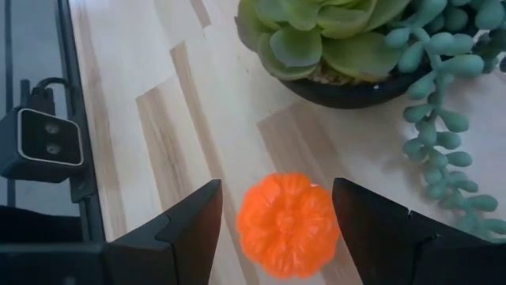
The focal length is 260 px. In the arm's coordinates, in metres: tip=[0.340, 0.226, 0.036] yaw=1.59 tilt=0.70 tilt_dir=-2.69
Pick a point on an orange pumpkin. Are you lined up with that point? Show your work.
Orange pumpkin: pixel (288, 226)
Where the gripper would land if lowered vertically: (287, 190)
Offset right in the image ≈ 0.001 m
Offset up in the image ≈ -0.016 m
Image right, in the arm's axes = (cos(yaw), sin(yaw)) = (cos(1.59), sin(1.59)) = (-0.019, 1.000)
Image up, in the arm's axes = (-sin(yaw), cos(yaw)) = (-1.000, -0.019)
Move = offset right × image right + offset up × image up = 0.001 × (-0.019, 1.000) + (-0.016) × (-1.000, -0.019) = (0.016, 0.001) m
Goal = tip + move = (0.340, 0.226) + (0.016, 0.001) = (0.356, 0.227) m
Length of the move = √(0.016² + 0.001²) = 0.016 m
Lined up (within 0.02 m)? 0.016 < 0.02, so yes
